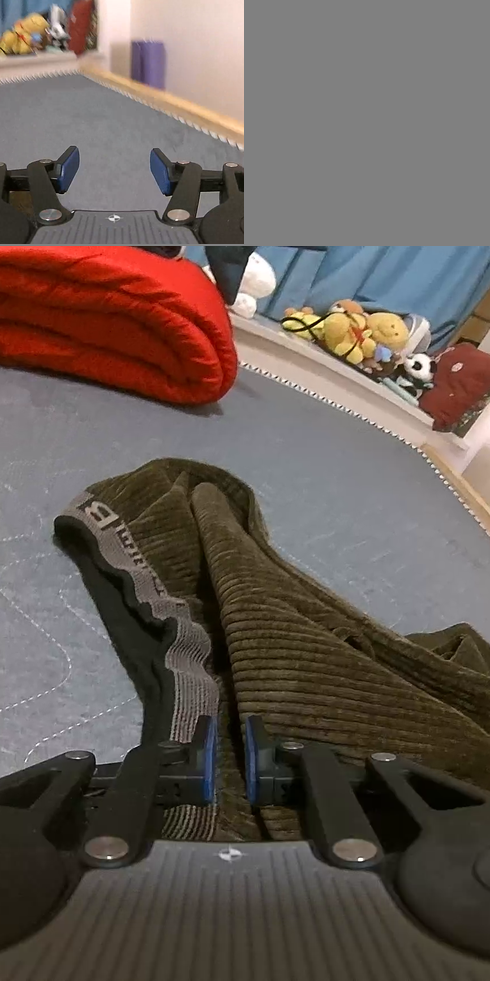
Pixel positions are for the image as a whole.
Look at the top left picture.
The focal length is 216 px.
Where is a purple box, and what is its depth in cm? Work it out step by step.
Position in the image: (149, 63)
Edge pixels: (130, 64), (165, 65)
Size in the image = sqrt((165 - 130)**2 + (65 - 64)**2) = 35 px
Real size ~ 21.0 cm
Distance from the camera = focal length * real size / size in the image = 216 * 21.0 / 35 = 129.6 cm
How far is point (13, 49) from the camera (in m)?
1.341
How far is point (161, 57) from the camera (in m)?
1.233
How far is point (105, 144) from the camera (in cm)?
57.4
